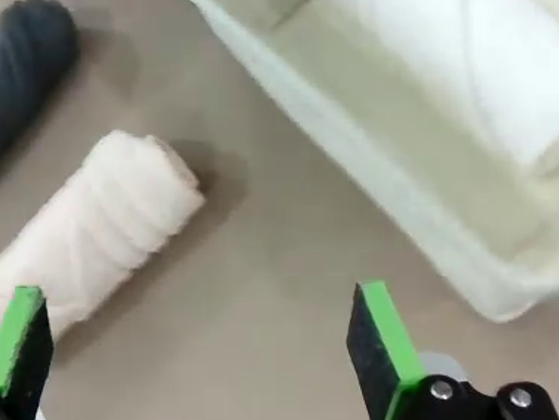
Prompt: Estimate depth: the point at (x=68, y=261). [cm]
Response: ~34.0 centimetres.

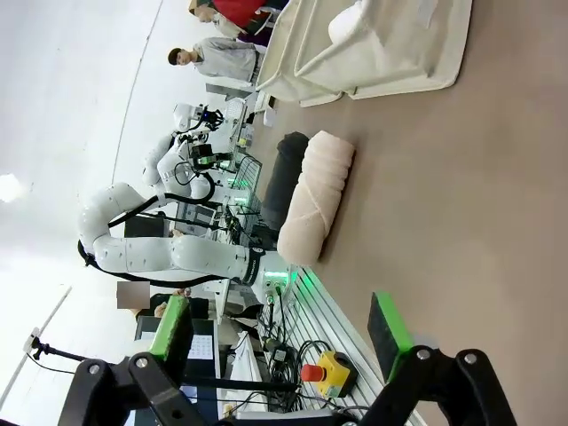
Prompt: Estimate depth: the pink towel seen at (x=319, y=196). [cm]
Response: ~49.8 centimetres.

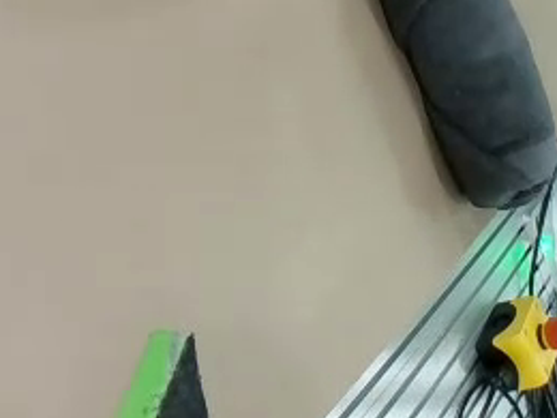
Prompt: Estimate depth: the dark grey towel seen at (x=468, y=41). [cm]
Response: ~46.8 centimetres.

